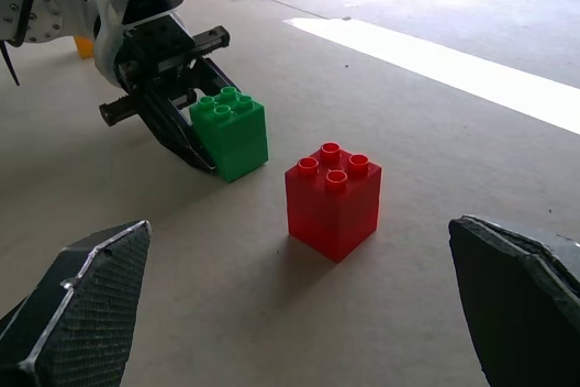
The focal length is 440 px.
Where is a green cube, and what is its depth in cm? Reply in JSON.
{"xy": [227, 119], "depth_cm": 23.1}
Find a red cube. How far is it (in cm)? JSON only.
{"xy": [332, 187], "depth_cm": 17.6}
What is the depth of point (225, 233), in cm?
21.4
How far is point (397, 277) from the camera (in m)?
0.182
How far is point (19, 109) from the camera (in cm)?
34.7
